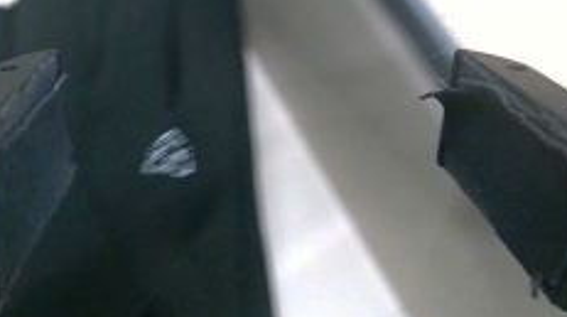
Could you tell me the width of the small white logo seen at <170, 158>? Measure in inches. 0.7 inches
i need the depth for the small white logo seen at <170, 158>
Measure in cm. Somewhere near 20.7 centimeters.
